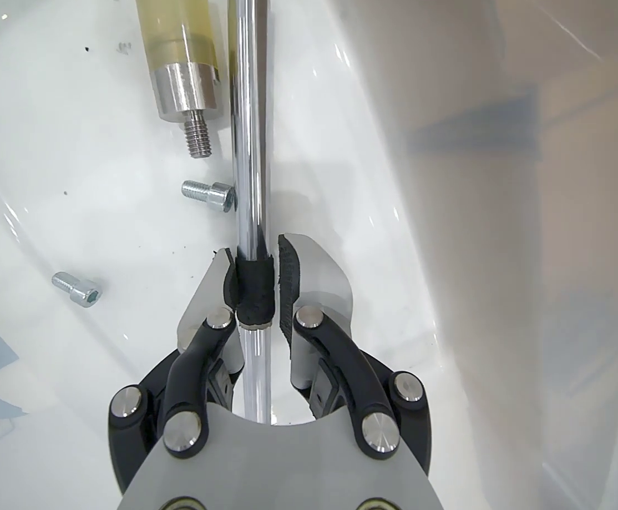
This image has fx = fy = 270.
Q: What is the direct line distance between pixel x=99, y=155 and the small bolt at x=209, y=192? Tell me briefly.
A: From pixel x=99, y=155 to the small bolt at x=209, y=192 it is 0.052 metres.
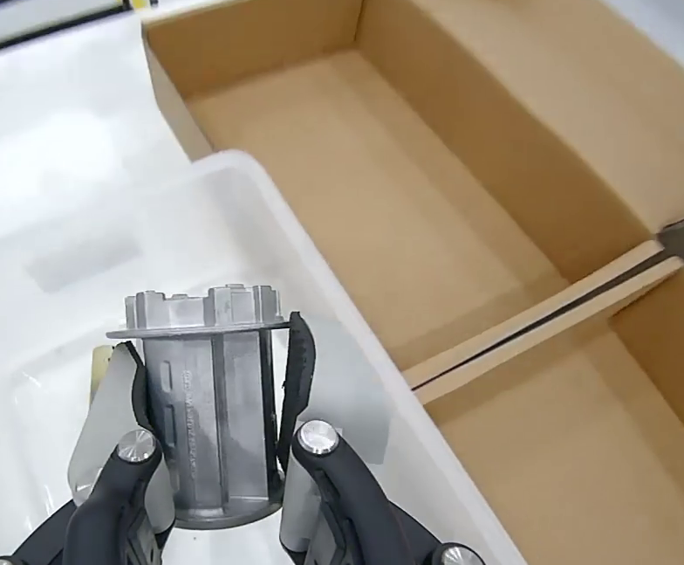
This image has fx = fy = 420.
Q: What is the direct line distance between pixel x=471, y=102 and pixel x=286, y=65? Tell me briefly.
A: From pixel x=471, y=102 to pixel x=286, y=65 it is 0.168 metres.
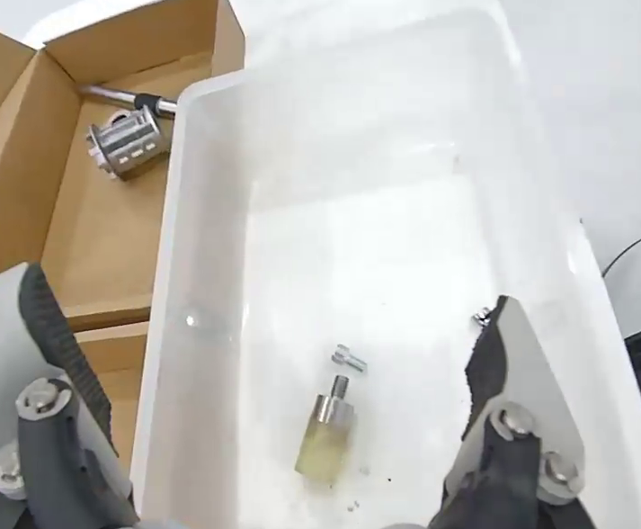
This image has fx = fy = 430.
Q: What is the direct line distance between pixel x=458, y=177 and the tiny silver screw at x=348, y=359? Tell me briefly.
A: From pixel x=458, y=177 to the tiny silver screw at x=348, y=359 it is 0.151 metres.
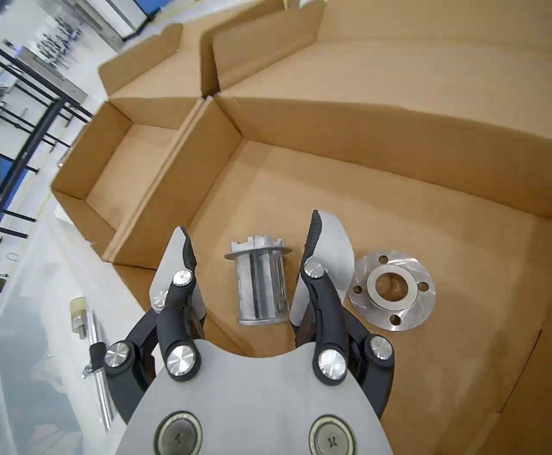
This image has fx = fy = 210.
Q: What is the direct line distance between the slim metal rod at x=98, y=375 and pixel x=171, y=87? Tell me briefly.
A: From the slim metal rod at x=98, y=375 to pixel x=171, y=87 it is 0.406 metres.
